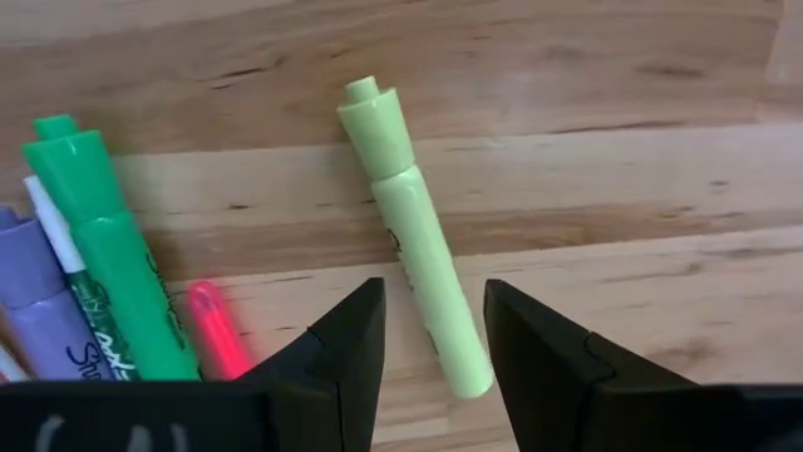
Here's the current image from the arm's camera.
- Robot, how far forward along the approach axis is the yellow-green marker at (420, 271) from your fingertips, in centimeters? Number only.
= 3
